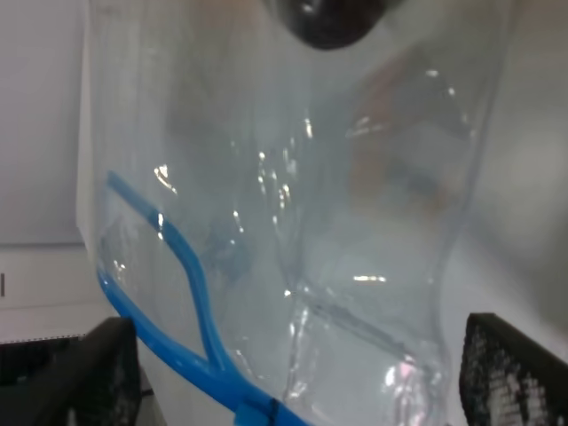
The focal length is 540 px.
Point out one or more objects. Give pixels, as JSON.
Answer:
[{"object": "clear bag", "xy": [355, 222]}]

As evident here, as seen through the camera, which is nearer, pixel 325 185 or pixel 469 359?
pixel 469 359

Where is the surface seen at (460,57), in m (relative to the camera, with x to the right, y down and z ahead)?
(0.045, -0.040, 0.141)

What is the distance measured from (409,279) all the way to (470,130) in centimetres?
4.4

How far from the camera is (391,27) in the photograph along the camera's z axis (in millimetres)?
161

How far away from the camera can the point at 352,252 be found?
17.1 centimetres

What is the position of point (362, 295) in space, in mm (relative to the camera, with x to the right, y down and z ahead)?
(24, 25, 168)

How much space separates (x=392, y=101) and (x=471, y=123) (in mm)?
25

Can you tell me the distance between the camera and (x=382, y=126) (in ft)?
0.515

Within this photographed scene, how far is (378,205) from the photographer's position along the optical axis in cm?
15.8

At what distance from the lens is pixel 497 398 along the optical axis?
3.33 inches

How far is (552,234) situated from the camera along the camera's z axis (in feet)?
0.390

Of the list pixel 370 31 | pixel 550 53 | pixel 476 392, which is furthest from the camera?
pixel 370 31

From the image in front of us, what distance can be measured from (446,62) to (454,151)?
2.5 cm

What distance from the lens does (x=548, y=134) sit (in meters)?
0.119

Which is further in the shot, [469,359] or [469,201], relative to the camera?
[469,201]

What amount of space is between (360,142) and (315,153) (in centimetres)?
2.4

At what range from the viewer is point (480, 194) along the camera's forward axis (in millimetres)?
134
